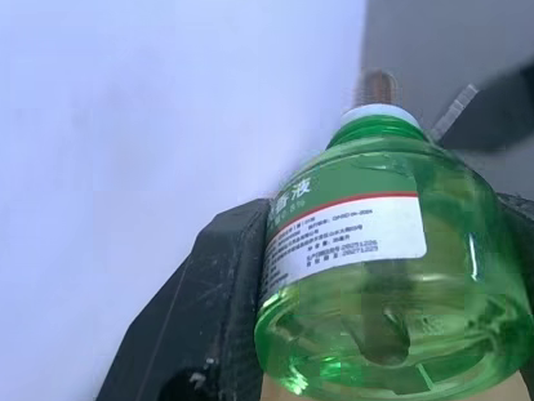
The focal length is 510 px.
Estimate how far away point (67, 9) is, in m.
0.228
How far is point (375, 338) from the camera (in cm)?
7.4
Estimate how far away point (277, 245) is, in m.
0.078
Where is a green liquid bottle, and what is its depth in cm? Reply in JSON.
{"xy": [394, 298], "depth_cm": 6.8}
